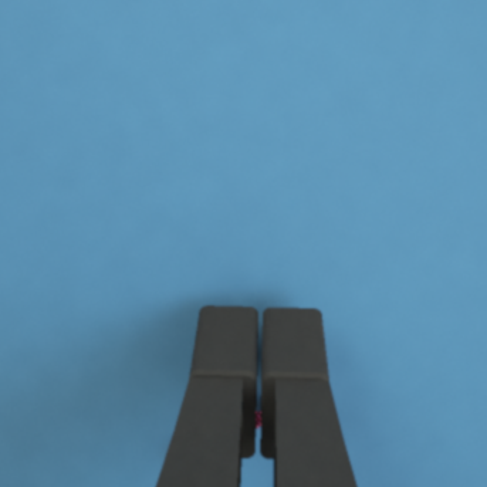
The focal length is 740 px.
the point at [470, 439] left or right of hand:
right
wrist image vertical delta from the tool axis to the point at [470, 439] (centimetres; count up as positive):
-2.4
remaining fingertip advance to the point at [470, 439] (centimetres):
0.6
